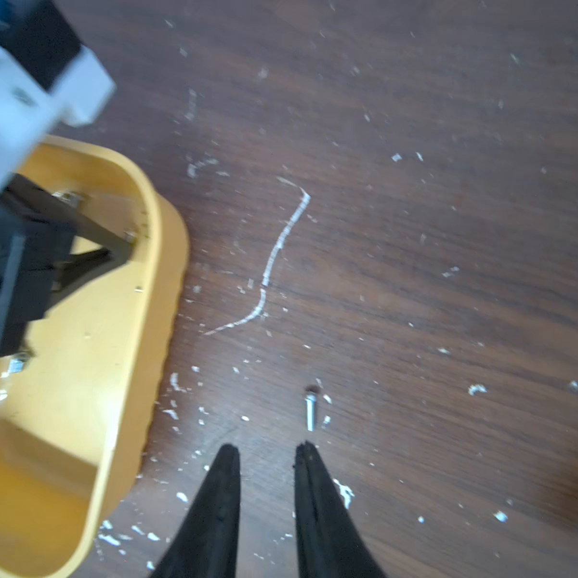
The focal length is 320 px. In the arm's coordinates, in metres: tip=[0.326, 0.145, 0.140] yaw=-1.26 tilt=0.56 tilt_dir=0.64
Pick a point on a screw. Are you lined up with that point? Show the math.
Screw: at (311, 396)
Going straight down, the gripper lands at: (301, 375)
Offset right in the image ≈ 0.006 m
Offset up in the image ≈ -0.013 m
Image right, in the arm's axes = (cos(yaw), sin(yaw)) = (cos(-1.26), sin(-1.26)) = (0.306, -0.952)
Image up, in the arm's axes = (-sin(yaw), cos(yaw)) = (0.952, 0.306)
Move = offset right × image right + offset up × image up = 0.006 × (0.306, -0.952) + (-0.013) × (0.952, 0.306) = (-0.011, -0.010) m
Target = tip + move = (0.326, 0.145) + (-0.011, -0.010) = (0.315, 0.135) m
Distance to move = √((-0.011)² + (-0.010)²) = 0.015 m
Lined up (within 0.02 m)? 0.015 < 0.02, so yes
